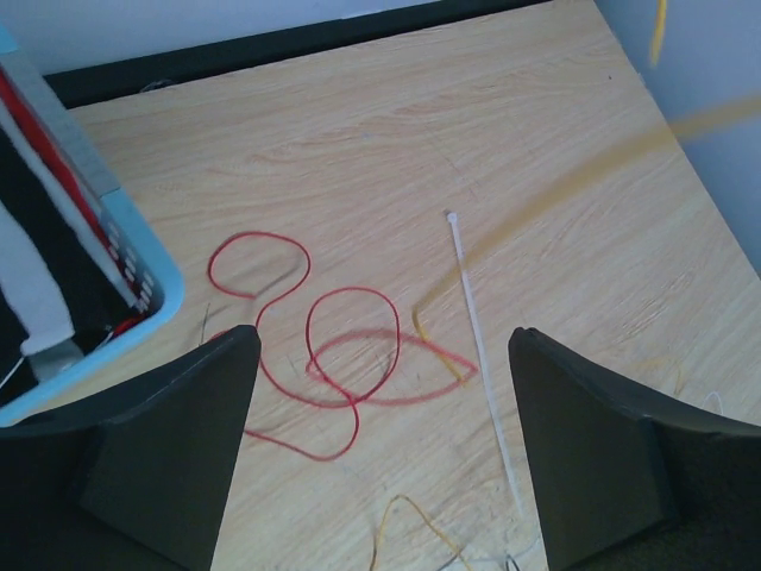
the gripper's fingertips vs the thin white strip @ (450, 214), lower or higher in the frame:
Lower.
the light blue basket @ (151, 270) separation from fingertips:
12.1 cm.
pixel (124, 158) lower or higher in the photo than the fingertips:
Higher.
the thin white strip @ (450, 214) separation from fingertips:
27.5 cm.
